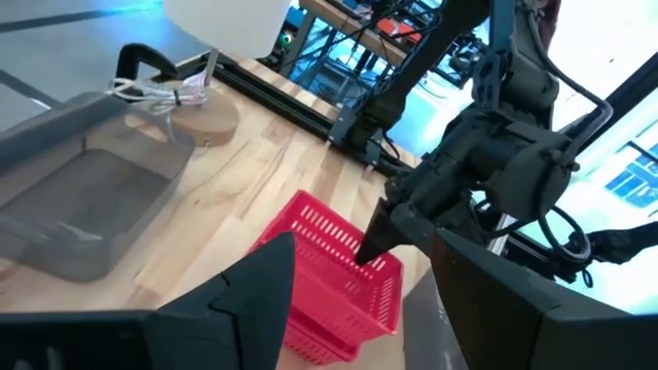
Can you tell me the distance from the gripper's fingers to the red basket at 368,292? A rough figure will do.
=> 0.32 metres
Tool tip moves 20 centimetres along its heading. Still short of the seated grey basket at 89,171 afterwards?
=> yes
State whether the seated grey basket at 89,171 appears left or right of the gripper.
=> left
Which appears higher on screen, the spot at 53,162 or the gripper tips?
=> the spot at 53,162
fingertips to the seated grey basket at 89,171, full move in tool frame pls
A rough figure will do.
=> 0.31 metres to the left, 0.06 metres down, 0.29 metres forward
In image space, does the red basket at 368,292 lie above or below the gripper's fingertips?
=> below
